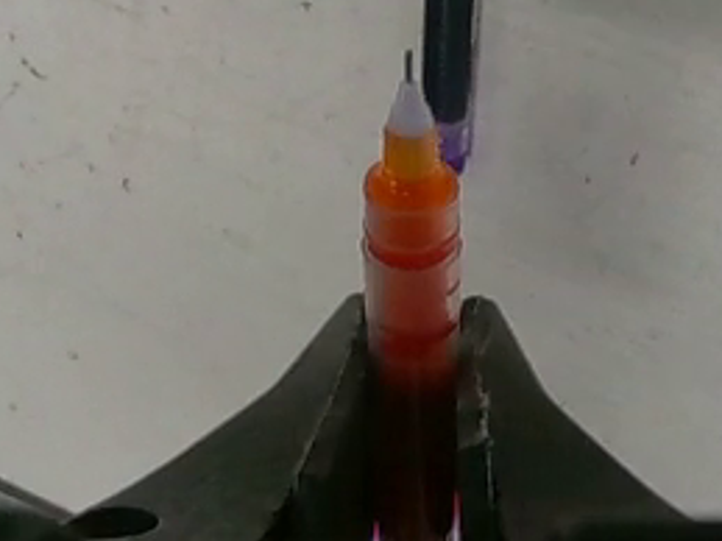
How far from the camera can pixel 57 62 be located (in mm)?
250

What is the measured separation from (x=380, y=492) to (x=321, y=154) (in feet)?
0.355

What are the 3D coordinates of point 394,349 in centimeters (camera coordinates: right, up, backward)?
(0.4, -0.9, -13.3)

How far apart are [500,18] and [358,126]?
1.63 inches

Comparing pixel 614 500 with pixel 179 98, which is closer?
pixel 614 500

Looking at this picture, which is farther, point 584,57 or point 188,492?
point 584,57

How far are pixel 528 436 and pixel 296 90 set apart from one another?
0.143 m

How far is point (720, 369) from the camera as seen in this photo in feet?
0.738

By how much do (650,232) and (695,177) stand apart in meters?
0.016

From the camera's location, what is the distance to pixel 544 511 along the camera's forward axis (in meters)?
0.079

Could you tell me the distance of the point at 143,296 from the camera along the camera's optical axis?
0.282 metres

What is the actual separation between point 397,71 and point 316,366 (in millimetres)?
110

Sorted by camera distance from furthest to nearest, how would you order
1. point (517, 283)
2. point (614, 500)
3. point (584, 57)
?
point (517, 283)
point (584, 57)
point (614, 500)

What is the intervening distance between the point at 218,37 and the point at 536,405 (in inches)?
5.72

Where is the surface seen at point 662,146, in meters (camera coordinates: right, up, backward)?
(0.057, 0.023, -0.201)

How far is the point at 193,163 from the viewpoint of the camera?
0.821 ft

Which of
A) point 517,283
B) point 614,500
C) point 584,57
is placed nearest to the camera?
point 614,500

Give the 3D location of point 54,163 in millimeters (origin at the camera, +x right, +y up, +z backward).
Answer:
(-73, 26, -268)

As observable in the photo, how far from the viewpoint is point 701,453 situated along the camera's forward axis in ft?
0.787

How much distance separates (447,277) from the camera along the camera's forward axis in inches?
5.23

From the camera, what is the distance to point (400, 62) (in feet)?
0.702

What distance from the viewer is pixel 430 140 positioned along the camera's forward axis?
12.4cm

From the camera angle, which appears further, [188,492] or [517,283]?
[517,283]
